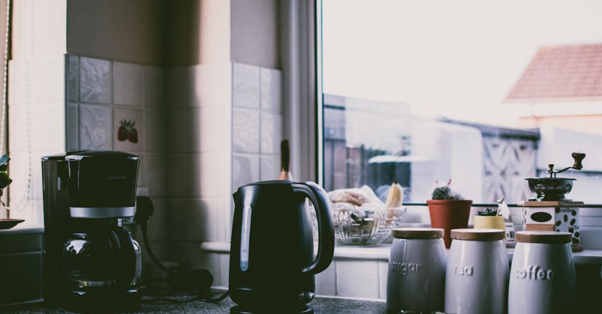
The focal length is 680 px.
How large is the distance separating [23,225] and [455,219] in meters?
1.08

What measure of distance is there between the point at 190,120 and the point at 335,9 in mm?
541

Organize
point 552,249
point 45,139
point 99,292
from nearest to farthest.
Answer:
point 552,249, point 99,292, point 45,139

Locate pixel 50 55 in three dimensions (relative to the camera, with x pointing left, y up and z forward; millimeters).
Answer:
(645, 261, 1761)

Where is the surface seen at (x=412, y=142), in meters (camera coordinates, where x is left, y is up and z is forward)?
(-0.31, 0.04, 1.92)

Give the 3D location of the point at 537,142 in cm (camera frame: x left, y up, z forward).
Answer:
(-61, 4, 176)

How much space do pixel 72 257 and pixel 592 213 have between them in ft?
4.06

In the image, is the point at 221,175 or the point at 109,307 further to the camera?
the point at 221,175

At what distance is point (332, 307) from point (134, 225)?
0.64 meters

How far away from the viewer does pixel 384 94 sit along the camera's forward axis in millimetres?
1965

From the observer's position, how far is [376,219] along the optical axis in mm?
1752

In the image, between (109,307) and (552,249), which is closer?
(552,249)

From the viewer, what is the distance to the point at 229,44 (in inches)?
74.4

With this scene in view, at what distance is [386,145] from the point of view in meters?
1.95

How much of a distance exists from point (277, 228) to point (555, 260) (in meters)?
0.53

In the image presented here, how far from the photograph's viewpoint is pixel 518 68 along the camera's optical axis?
1788 mm

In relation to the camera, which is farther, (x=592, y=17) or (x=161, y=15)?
(x=161, y=15)

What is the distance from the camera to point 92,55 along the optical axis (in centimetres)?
180

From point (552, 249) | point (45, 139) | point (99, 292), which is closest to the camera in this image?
point (552, 249)

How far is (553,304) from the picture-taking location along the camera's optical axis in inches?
48.7

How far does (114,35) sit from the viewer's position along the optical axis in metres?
1.86

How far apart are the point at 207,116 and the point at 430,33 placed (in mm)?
662

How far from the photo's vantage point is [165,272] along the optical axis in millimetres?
1888
